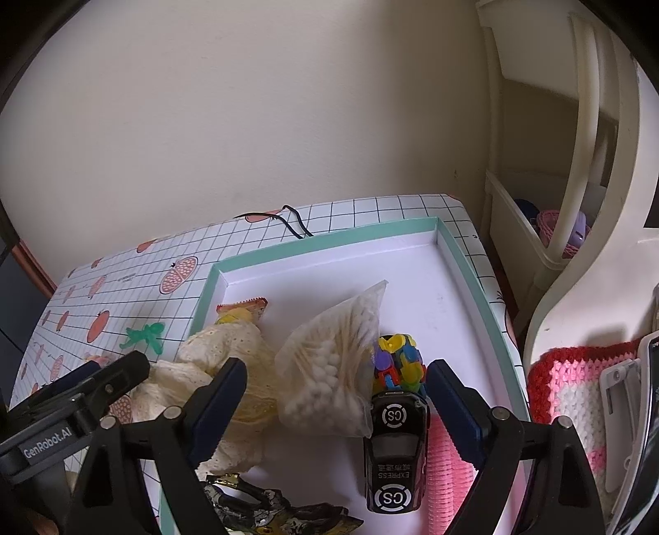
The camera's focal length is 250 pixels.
Depth check: is the spot at pixel column 200, row 440 in front of the spot at pixel column 455, row 338 from the camera's point of view? (Y/N)
Y
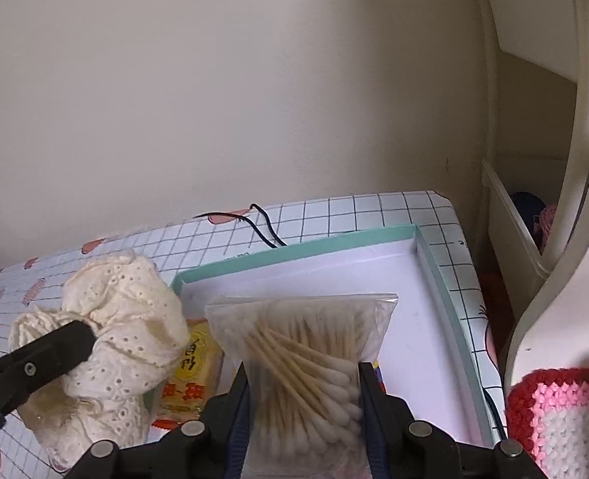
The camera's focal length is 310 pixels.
Depth check: is the spot at pixel column 336, row 163 in front of the spot at pixel column 205, row 378 from the camera's point of view? (Y/N)
N
